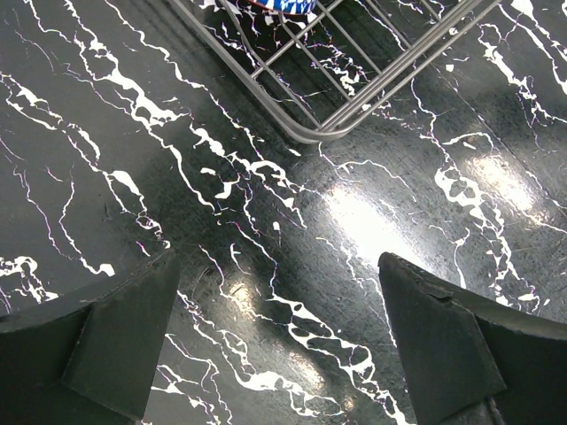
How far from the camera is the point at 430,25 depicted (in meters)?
0.276

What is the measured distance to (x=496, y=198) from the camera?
0.276 metres

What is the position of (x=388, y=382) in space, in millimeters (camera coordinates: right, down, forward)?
(82, 133, 272)

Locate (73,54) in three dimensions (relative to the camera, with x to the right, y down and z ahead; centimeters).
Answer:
(-16.5, -12.7, 26.8)

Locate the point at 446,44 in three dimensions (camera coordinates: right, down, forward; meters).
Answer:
(0.130, -0.138, 0.276)

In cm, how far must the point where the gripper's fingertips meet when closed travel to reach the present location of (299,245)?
12.3

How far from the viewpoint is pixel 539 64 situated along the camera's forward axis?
0.278m

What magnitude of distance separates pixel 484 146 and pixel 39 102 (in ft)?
1.162

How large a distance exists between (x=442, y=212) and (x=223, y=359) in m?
0.208

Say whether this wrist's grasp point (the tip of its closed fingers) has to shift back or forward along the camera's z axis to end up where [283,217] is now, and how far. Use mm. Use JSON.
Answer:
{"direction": "forward", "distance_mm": 122}

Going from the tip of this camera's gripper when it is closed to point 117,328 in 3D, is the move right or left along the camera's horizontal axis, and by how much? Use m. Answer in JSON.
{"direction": "left", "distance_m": 0.043}

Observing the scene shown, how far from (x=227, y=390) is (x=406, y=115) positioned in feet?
0.849

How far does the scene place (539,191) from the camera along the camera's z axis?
10.90 inches

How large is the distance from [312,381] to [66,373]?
0.233m

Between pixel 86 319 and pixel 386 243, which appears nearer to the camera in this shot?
pixel 86 319

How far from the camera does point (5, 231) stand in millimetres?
265

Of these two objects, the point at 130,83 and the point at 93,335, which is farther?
the point at 130,83

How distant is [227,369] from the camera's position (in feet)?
0.881

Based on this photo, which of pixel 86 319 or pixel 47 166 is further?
pixel 47 166

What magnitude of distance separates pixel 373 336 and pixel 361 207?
0.103 metres

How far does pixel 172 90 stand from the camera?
0.270m

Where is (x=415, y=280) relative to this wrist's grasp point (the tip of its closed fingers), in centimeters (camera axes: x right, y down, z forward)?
(4.5, 0.2, -3.5)

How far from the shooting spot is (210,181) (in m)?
0.270

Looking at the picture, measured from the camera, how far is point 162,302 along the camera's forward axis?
0.127m

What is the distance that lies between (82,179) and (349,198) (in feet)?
0.686
